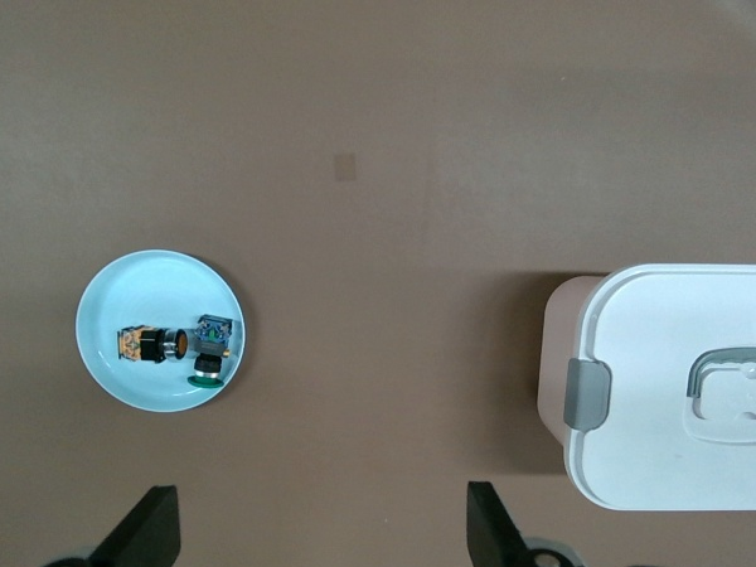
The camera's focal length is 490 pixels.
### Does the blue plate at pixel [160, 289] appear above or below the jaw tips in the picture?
above

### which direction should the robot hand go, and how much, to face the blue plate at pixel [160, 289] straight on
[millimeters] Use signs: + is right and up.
[-211, 49]

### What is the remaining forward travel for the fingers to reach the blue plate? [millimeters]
388

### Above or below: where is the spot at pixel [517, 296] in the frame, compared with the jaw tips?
above

